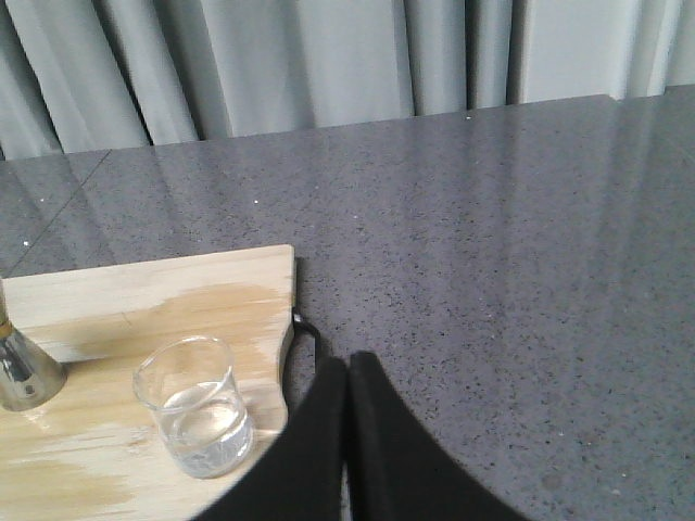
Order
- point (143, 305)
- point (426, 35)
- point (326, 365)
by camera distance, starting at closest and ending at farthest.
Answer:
point (326, 365), point (143, 305), point (426, 35)

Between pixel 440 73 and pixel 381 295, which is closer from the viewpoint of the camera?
pixel 381 295

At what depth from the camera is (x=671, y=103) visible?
66.0cm

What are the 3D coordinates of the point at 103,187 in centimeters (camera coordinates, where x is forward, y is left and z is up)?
(63.6, 29.4, 7.4)

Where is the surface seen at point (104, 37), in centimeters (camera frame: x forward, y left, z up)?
(66.5, 30.6, 26.2)

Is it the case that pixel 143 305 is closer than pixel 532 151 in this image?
Yes

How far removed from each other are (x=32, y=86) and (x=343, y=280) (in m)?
0.532

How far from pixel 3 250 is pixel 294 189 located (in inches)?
11.74

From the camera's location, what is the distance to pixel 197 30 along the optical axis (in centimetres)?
66.5

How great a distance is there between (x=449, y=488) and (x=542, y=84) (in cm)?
71.8

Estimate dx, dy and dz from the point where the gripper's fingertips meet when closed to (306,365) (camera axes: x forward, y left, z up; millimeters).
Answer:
(248, 31, -48)

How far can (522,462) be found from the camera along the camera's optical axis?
29.0 centimetres

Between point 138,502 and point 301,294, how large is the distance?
7.61 inches

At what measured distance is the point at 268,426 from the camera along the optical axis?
307 mm

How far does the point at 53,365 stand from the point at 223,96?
44.8cm

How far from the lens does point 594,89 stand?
2.314 ft

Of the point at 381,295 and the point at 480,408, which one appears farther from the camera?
the point at 381,295

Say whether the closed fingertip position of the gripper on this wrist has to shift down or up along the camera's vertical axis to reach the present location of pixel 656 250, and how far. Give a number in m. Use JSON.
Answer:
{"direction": "up", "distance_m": 0.031}

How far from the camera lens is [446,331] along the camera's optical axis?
0.378 m

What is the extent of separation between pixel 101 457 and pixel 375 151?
0.445 meters

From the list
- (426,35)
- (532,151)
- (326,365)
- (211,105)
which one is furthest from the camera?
(211,105)

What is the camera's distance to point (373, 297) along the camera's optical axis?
1.367 feet

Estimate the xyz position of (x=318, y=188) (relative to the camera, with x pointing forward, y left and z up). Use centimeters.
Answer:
(57.9, 3.6, 6.6)

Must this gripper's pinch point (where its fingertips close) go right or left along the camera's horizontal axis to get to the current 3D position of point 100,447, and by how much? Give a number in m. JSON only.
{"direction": "left", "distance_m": 0.144}

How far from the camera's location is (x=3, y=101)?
2.277 feet

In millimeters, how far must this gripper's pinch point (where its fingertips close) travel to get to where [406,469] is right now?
45

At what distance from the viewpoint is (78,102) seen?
69.1cm
